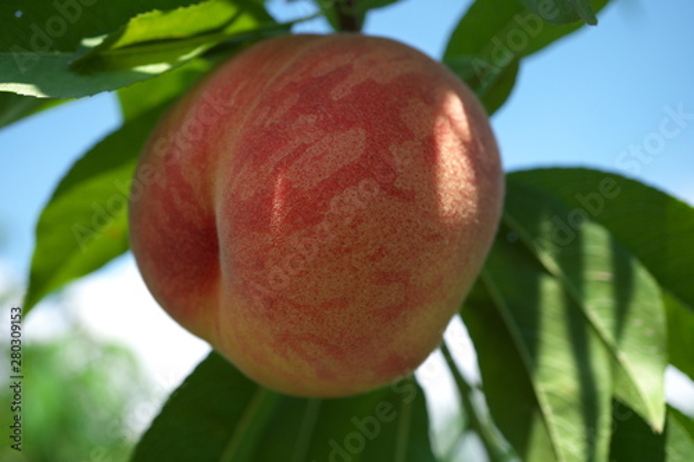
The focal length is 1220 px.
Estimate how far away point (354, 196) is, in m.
0.225
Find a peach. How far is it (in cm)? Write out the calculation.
Position in the image: (318, 210)
Endpoints: (171, 315), (474, 99)
Span in the image = sqrt((474 - 171)^2 + (315 - 99)^2) = 372 px
Physical span ≈ 7.2 cm
Distance from the camera = focal length * physical span / span in the image = 1220 * 7.2 / 372 = 23.6 cm
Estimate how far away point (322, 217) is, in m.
0.224
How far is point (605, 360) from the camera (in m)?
0.276
